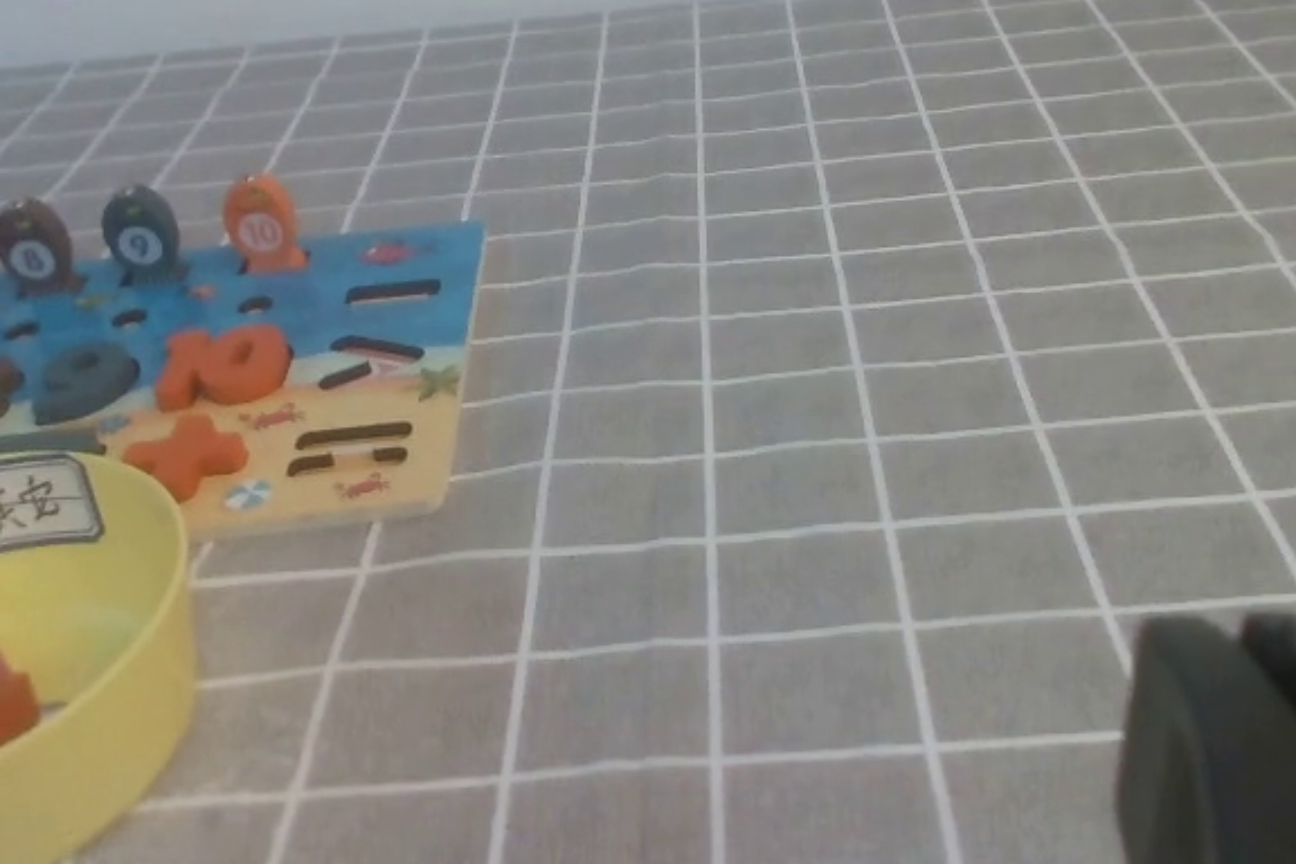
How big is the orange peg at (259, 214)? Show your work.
Physical size: about 3.5 cm
Edges: (250, 176), (272, 270)
Size in the image = sqrt((272 - 250)^2 + (270 - 176)^2) = 97 px
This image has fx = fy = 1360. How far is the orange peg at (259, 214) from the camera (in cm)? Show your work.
Distance from the camera = focal length * physical size / size in the image = 1360 * 3.5 / 97 = 49.1 cm
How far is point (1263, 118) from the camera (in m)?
0.537
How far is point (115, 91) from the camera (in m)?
0.711
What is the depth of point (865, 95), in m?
0.600
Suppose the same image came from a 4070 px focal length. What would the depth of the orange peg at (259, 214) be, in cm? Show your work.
Distance from the camera = focal length * physical size / size in the image = 4070 * 3.5 / 97 = 146.9 cm
